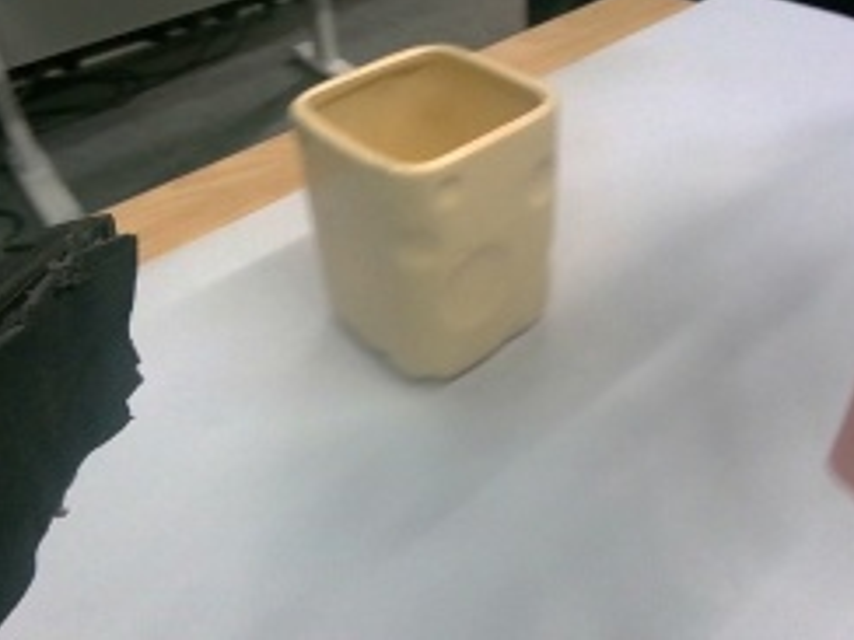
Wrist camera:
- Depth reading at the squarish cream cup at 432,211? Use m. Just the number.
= 0.262
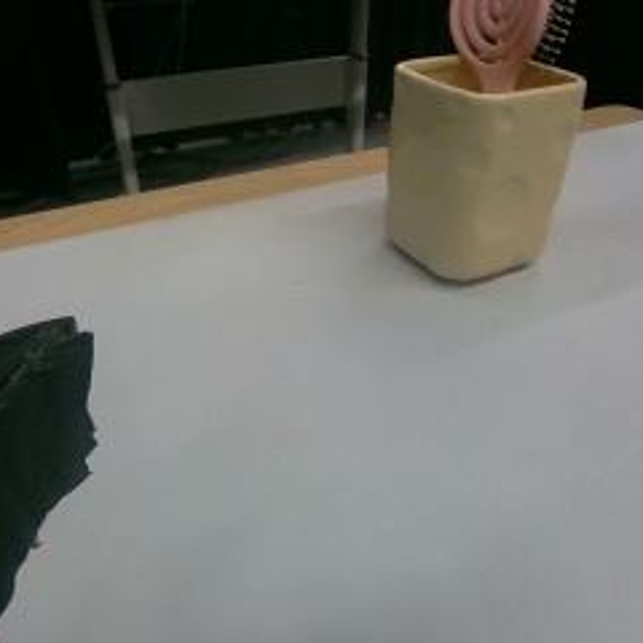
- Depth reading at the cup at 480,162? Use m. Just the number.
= 0.297
